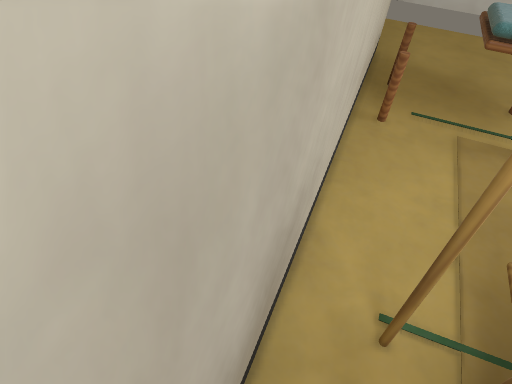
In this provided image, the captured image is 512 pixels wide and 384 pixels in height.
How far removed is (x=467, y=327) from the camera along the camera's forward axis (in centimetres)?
135.0

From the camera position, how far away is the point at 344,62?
1.033 metres

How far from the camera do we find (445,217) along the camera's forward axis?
1.768 m

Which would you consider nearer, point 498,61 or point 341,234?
point 341,234

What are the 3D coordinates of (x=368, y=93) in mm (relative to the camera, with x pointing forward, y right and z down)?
(2621, 824, -721)

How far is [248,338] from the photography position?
2.969ft

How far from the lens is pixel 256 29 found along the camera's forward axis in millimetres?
301

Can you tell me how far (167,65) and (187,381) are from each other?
401 millimetres

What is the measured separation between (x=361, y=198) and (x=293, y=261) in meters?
0.551

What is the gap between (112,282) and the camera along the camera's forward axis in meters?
0.209

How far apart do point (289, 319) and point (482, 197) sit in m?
0.814

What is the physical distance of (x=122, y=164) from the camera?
183 mm

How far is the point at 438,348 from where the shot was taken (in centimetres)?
129.4

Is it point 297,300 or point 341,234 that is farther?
point 341,234

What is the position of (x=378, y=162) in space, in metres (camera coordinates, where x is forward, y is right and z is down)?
(2.047, 0.700, -0.169)

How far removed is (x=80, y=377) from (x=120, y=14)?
19.6 centimetres

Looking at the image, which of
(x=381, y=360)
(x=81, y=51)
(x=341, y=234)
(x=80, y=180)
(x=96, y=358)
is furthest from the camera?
(x=341, y=234)

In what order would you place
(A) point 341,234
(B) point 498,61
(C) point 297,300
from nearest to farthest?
(C) point 297,300 → (A) point 341,234 → (B) point 498,61

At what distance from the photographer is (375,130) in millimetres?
2279

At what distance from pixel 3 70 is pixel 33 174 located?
3.9cm

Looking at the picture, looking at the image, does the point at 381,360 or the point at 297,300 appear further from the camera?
the point at 297,300

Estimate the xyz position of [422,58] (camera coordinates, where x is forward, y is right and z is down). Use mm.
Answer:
(3137, 1459, -1170)

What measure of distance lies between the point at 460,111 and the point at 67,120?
9.419 feet
